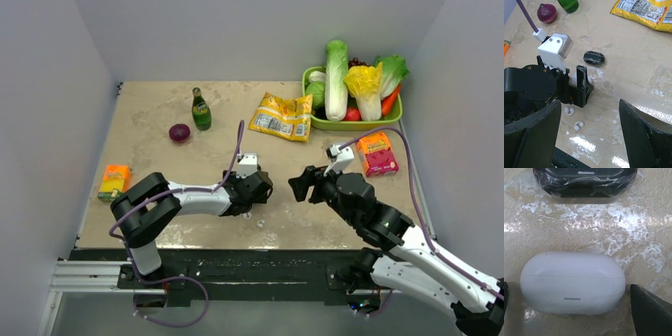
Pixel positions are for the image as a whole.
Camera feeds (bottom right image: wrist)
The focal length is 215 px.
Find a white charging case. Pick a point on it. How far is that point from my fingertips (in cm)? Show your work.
Where the fingertips would meet: pixel (568, 288), depth: about 14.8 cm
White charging case: pixel (572, 282), depth: about 12.9 cm
Ahead = object depth - fingertip depth = 12.9 - 14.8 = -1.9 cm
Right of the fingertips: about 0.4 cm
Down from the fingertips: about -0.7 cm
Total distance = sqrt(ahead^2 + right^2 + down^2) = sqrt((-1.9)^2 + 0.4^2 + (-0.7)^2) = 2.1 cm
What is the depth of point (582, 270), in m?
0.130
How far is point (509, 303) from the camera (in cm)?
15.2
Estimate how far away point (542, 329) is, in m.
0.152
